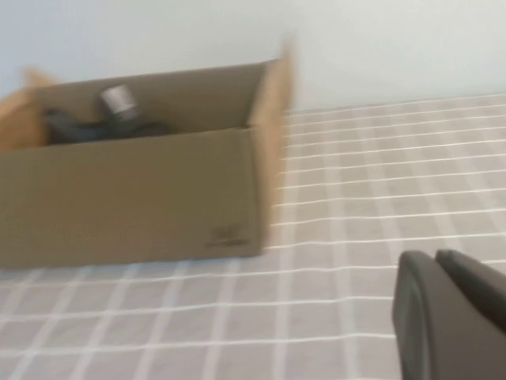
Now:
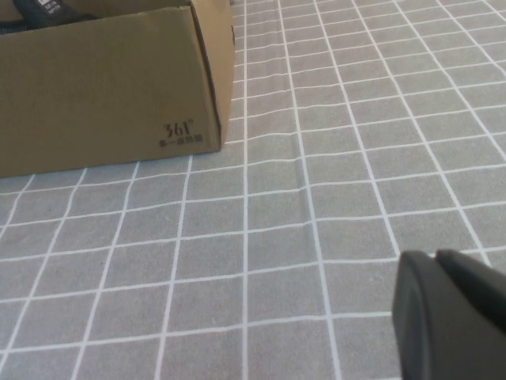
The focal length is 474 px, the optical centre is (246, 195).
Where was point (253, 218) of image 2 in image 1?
[291, 328]
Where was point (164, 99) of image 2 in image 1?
[213, 206]
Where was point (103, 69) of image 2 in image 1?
[162, 177]
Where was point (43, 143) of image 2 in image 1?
[97, 238]
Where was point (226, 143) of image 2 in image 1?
[265, 248]
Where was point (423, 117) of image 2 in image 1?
[458, 238]
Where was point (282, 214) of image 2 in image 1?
[320, 325]
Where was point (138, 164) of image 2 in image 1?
[182, 262]
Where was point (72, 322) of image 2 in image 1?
out of view
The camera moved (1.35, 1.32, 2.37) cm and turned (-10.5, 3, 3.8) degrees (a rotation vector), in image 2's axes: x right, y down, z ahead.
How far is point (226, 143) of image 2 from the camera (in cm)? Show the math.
In image 1: (265, 248)
Lens distortion: small
Corrected for the turn = (265, 248) rotated by (10.5, -3, -3.8) degrees = (241, 160)
Parallax in y = 160 - 143 = 17 px
Pixels from centre = 160 - 195 = -35 px
Depth = (focal length × move down - pixels from centre × move ahead) / parallax = (474 × 1.32 - (-35) × 2.37) / 17 = (625.68 - (-82.95)) / 17 = 708.63 / 17 = 41.7 cm
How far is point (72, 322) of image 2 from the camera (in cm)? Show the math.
In image 1: out of view, so can't triangulate
Estimated depth ≈ 29.5 cm
